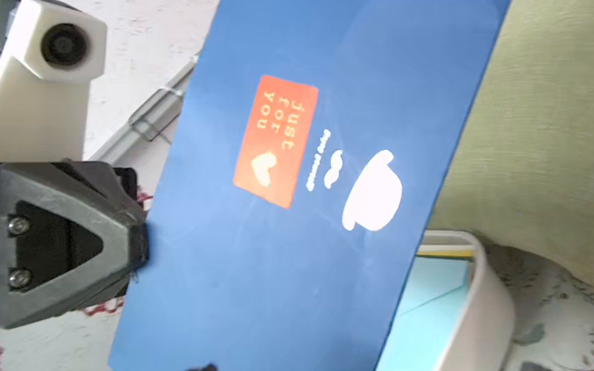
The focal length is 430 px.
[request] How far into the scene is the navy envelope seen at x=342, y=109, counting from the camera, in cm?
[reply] It's roughly 13 cm from the lens.
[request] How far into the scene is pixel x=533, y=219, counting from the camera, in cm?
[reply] It's roughly 26 cm from the lens.
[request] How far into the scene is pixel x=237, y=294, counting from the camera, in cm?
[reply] It's roughly 15 cm from the lens.
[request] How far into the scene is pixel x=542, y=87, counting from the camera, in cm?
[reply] It's roughly 28 cm from the lens.
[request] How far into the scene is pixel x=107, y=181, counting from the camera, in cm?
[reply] It's roughly 21 cm from the lens.
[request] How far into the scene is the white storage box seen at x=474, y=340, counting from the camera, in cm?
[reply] It's roughly 29 cm from the lens.
